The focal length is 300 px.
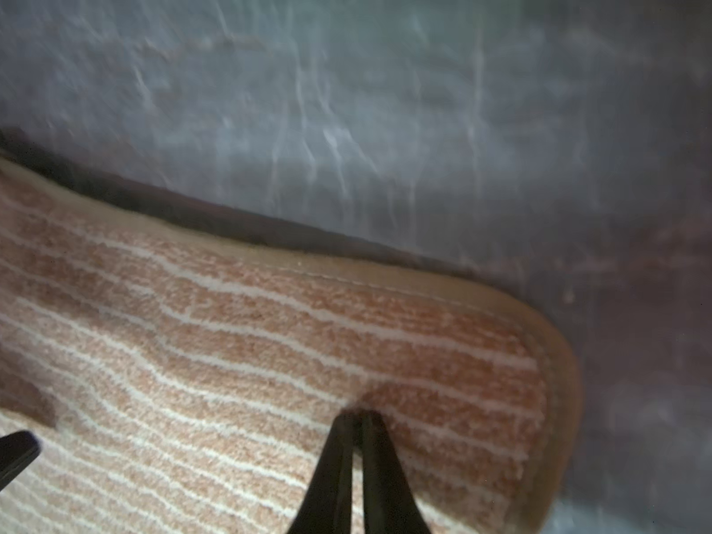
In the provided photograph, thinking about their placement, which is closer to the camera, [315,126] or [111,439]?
[315,126]

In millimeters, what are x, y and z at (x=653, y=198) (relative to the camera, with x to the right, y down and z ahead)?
(67, -14, 68)

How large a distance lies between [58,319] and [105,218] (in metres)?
0.049

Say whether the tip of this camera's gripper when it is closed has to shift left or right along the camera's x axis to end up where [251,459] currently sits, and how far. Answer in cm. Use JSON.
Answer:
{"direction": "left", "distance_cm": 3.9}

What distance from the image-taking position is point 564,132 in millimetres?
69

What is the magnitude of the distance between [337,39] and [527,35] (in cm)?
4.5

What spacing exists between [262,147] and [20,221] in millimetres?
111

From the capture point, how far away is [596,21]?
6.4 centimetres

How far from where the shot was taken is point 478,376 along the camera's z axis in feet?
0.294

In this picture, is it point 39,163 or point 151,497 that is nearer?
point 39,163

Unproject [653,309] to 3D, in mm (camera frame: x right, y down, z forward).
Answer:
(71, 9, 72)

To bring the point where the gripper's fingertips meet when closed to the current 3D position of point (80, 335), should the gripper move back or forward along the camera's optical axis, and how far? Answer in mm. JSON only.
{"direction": "forward", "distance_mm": 24}

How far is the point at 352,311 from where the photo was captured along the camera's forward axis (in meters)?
0.097

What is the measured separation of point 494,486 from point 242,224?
0.357 ft

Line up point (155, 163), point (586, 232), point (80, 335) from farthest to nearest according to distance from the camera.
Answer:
point (80, 335) > point (155, 163) > point (586, 232)

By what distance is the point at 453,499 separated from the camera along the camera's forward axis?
0.097 m

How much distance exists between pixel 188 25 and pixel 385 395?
0.392 ft

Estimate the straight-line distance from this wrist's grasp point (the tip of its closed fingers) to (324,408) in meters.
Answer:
0.015

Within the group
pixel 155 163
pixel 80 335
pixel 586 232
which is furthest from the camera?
pixel 80 335

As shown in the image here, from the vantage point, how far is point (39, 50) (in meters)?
0.099

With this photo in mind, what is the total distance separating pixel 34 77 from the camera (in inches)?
4.00

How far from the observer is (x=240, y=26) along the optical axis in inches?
3.21

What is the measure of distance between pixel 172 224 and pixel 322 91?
64 mm

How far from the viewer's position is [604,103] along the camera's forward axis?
66mm

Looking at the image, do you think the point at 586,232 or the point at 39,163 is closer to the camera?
the point at 586,232

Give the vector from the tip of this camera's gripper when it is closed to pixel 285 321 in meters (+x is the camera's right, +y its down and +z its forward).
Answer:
(-0.024, -0.032, 0.006)

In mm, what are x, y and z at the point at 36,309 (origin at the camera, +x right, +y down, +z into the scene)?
(-132, 17, 123)
